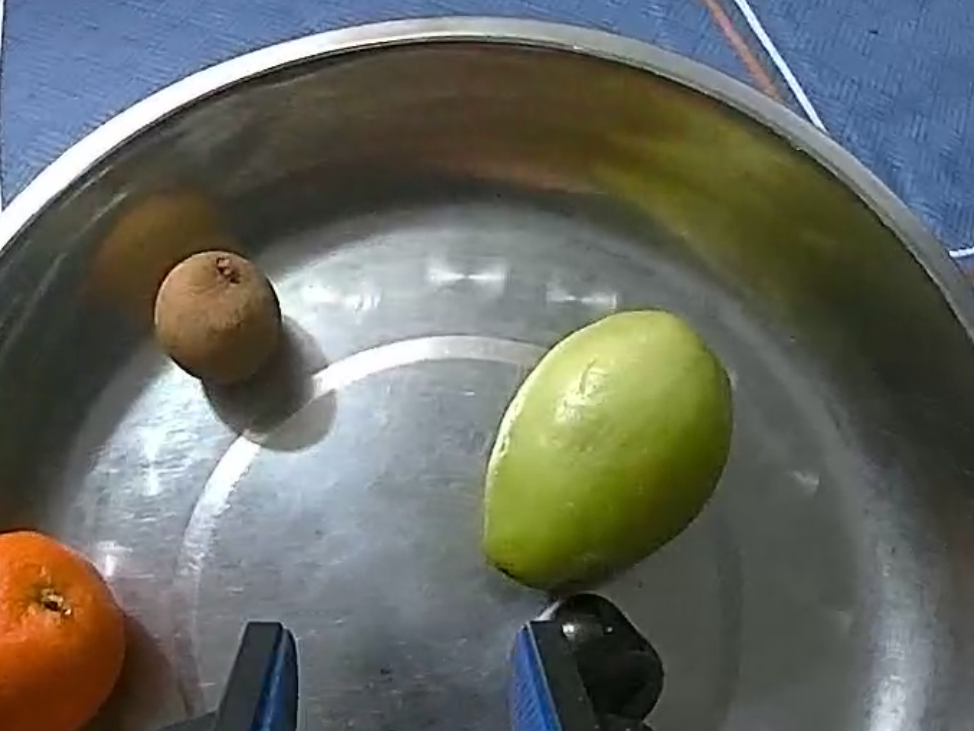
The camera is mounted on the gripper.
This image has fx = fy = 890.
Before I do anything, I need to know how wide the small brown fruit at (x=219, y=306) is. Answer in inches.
roughly 1.0 in
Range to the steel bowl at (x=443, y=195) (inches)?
7.5 in from the camera.
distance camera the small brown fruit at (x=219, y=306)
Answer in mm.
169 mm, roughly.
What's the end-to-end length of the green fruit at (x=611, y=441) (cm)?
Maybe 5.3 cm.
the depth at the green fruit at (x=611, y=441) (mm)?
Somewhere near 141 mm.
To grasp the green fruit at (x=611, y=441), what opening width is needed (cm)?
Roughly 3.7 cm.
